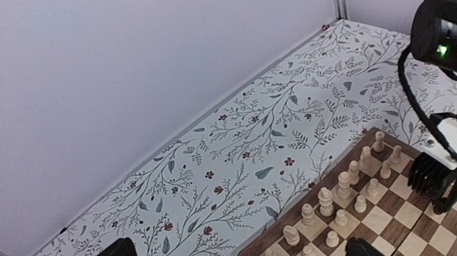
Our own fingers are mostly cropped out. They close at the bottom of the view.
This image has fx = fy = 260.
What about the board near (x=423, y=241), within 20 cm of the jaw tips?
No
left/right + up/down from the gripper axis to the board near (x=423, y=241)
21.9 cm right; 14.1 cm down
